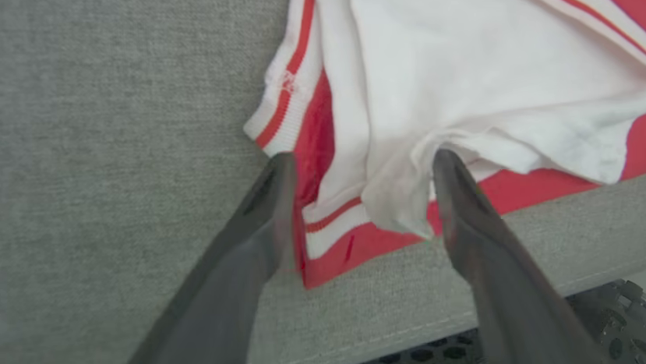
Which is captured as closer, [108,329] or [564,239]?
[108,329]

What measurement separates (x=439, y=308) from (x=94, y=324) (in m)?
0.116

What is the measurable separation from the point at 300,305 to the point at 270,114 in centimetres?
6.6

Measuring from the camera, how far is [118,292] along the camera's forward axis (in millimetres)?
114

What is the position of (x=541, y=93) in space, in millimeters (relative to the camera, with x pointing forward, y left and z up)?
(144, -87, 35)

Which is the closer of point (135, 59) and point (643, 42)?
point (135, 59)

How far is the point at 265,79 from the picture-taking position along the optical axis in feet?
0.378

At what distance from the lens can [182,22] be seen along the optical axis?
107mm

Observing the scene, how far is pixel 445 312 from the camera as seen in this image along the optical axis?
0.507 feet

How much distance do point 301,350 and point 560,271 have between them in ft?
0.397

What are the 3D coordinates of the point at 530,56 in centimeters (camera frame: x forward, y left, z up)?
(14.0, -8.1, 4.9)

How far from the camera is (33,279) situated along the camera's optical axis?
107 millimetres

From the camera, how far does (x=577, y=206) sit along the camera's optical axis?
16.7cm

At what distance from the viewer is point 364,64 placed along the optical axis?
0.388 ft

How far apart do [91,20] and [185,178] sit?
0.160 feet

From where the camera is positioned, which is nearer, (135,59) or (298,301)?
(135,59)

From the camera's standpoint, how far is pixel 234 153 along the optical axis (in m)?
0.116
